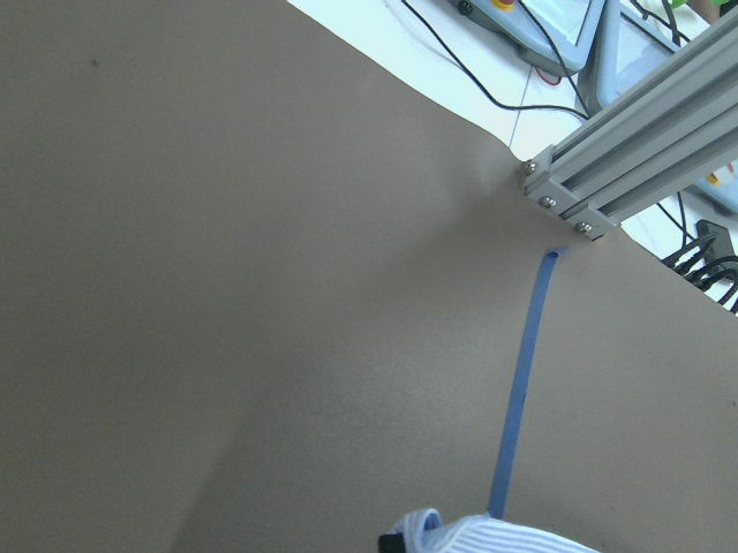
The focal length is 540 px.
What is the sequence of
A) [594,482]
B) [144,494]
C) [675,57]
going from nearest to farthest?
[144,494] < [675,57] < [594,482]

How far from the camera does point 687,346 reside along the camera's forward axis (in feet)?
1.267

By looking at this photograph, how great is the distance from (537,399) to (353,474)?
123 mm

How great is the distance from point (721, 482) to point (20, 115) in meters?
0.451

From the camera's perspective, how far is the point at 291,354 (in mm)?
250

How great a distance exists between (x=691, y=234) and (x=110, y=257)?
0.626m

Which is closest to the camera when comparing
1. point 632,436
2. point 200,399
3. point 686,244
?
point 200,399

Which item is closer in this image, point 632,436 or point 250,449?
point 250,449

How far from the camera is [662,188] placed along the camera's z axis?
315 millimetres

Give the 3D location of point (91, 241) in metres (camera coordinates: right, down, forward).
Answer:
(-0.119, -0.016, 0.229)

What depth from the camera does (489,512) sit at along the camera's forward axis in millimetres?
265

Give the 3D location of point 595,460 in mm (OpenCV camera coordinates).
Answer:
(130, 104, 309)

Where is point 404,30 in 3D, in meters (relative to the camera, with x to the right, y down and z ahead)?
(0.035, -0.250, 0.537)

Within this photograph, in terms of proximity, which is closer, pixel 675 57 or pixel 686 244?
pixel 675 57

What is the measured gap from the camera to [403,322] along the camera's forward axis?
285mm

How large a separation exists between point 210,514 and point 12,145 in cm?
17.6

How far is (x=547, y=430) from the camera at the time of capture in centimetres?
30.1

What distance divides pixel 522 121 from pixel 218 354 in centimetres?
45.0

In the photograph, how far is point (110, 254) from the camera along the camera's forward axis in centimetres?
23.1

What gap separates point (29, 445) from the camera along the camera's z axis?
0.193 m

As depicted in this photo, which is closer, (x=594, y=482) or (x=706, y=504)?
(x=594, y=482)

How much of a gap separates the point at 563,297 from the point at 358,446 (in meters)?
0.175

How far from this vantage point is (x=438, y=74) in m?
0.536
